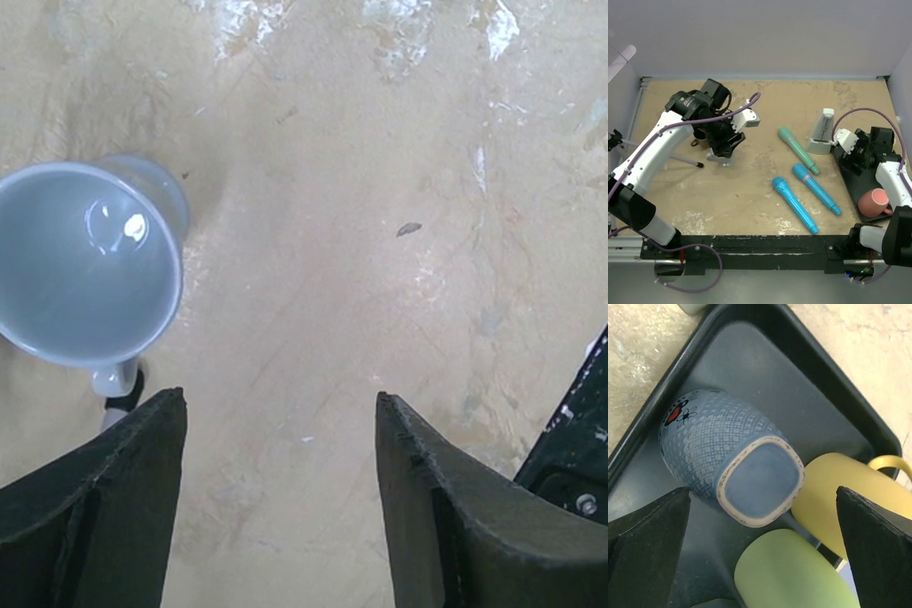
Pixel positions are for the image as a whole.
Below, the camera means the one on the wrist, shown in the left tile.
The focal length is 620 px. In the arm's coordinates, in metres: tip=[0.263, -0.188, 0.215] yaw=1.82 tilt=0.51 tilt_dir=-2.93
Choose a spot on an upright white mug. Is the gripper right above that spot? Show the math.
Upright white mug: pixel (76, 263)
Spot straight below the gripper: (288, 228)
Error right in the picture ≈ -0.106 m
Error up in the picture ≈ -0.009 m
Picture right, in the arm's axes = (cos(yaw), sin(yaw)) = (cos(1.82), sin(1.82)) = (-0.247, 0.969)
Picture up, in the arm's axes = (-sin(yaw), cos(yaw)) = (-0.969, -0.247)
Move = error right × picture right + error up × picture up = -0.106 × (-0.247, 0.969) + (-0.009) × (-0.969, -0.247) = (0.035, -0.100) m
Goal = tip + move = (0.263, -0.188) + (0.035, -0.100) = (0.298, -0.288) m
Length of the move = √(0.035² + (-0.100)²) = 0.106 m
Lined up (within 0.02 m)? 0.106 ≥ 0.02, so no
